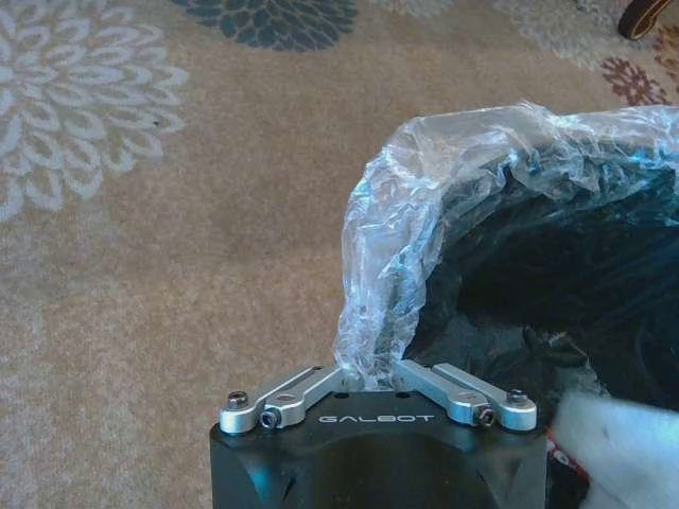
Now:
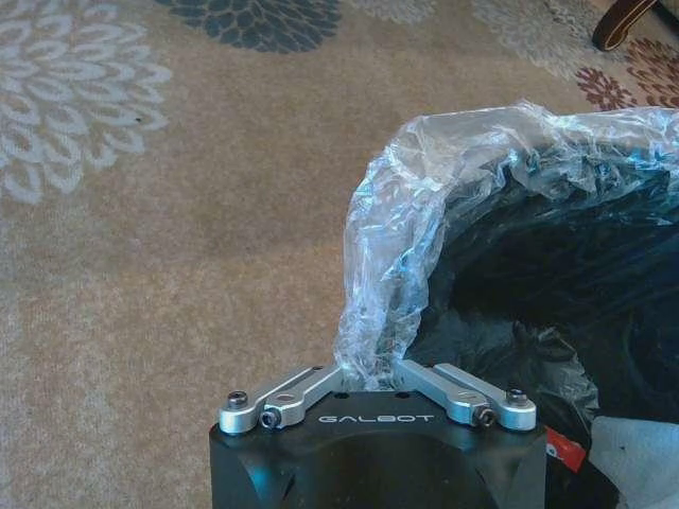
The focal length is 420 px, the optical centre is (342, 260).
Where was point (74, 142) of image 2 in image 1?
[94, 147]
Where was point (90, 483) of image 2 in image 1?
[115, 492]
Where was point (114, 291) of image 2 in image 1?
[134, 297]
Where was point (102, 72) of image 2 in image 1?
[120, 76]
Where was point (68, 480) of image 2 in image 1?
[93, 490]
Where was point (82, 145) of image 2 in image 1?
[101, 150]
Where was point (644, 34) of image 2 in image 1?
[673, 21]
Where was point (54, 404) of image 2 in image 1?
[78, 413]
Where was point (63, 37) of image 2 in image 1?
[81, 41]
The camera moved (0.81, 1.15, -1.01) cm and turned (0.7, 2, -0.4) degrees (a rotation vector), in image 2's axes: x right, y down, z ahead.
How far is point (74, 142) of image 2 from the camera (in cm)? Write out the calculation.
Match in image 1: (94, 147)
Lens distortion: small
Corrected for the turn = (94, 147) rotated by (-0.7, -2, 0.4) degrees = (75, 148)
Shift in y = 148 - 142 = 6 px, too small to triangulate
Depth by eye: about 52.3 cm
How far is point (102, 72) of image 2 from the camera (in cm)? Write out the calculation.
Match in image 1: (120, 76)
Lens distortion: small
Corrected for the turn = (120, 76) rotated by (-0.7, -2, 0.4) degrees = (103, 77)
Shift in y = 77 - 72 = 5 px, too small to triangulate
Depth by eye: about 58.9 cm
